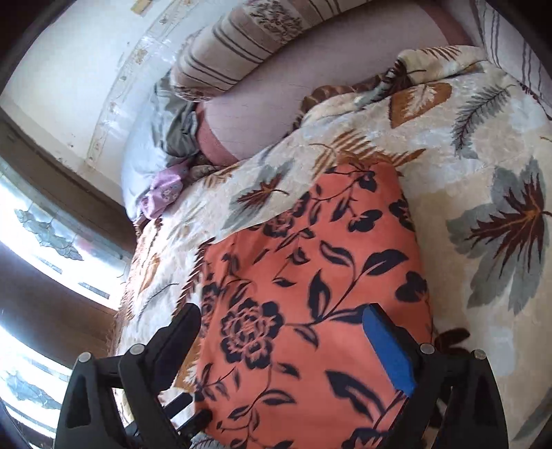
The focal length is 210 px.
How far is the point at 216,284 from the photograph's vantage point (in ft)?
0.786

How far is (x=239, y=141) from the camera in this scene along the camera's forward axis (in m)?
0.471

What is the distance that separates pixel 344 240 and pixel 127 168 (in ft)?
3.047

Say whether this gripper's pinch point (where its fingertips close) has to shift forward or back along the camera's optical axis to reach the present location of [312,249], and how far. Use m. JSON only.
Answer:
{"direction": "forward", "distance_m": 0.059}

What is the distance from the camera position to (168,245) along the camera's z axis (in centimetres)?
52.5

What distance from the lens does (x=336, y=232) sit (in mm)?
179

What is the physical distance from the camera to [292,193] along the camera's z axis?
0.313 meters

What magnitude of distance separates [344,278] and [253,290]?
9.4 centimetres

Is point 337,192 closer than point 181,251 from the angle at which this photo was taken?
Yes

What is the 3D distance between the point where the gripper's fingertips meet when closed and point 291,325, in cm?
4.8

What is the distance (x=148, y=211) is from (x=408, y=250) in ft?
2.317

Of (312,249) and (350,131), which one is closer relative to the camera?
(312,249)

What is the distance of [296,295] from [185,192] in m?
0.524

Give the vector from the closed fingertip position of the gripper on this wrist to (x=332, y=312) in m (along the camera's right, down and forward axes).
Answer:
(0.038, 0.016, 0.021)

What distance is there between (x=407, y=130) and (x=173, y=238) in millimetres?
575

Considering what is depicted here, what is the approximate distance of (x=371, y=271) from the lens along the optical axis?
145mm

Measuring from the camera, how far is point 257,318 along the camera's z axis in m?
0.188

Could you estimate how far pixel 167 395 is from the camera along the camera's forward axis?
0.864ft

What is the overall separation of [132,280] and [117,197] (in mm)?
713

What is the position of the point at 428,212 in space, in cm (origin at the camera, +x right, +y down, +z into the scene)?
(15.0, -3.1, 17.5)

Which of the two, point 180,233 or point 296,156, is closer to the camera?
point 296,156

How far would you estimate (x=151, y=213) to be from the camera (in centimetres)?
56.2

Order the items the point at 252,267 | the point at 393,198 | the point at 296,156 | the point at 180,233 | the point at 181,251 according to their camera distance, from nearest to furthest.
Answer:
the point at 393,198 < the point at 252,267 < the point at 296,156 < the point at 181,251 < the point at 180,233

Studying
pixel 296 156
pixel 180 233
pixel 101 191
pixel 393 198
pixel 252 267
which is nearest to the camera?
pixel 393 198

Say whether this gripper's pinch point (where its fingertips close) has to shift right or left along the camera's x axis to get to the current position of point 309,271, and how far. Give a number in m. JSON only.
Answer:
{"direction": "right", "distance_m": 0.024}

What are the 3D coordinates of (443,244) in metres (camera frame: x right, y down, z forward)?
(0.152, 0.001, 0.154)

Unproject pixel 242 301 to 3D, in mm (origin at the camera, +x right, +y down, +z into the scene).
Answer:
(-38, 59, 208)
